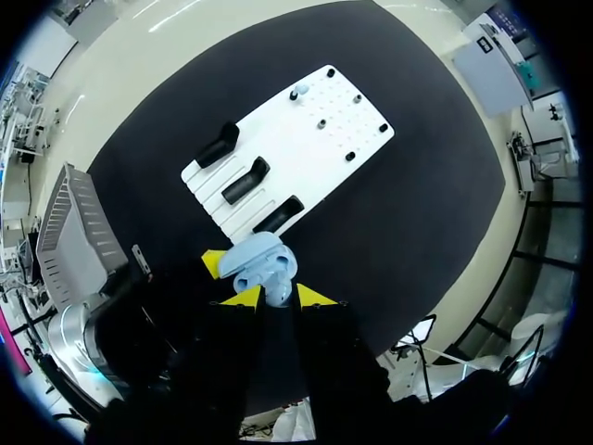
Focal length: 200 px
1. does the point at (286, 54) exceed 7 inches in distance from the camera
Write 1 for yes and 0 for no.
1
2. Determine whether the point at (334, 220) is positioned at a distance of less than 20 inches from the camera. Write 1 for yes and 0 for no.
1
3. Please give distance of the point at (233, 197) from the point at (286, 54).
10.4 inches.
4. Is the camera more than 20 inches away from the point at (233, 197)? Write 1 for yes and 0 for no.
0
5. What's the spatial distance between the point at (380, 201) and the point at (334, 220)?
3.0 inches.
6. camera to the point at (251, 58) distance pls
9.8 inches.
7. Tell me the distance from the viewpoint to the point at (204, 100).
9.8 inches.
